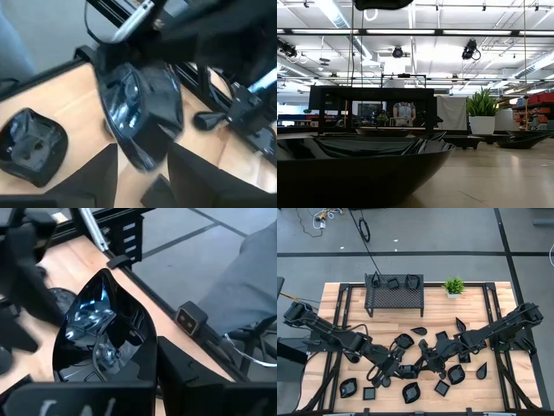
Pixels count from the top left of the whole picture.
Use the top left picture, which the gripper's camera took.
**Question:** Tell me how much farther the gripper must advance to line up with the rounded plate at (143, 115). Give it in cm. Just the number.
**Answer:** 2.2

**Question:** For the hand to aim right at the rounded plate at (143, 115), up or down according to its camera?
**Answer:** up

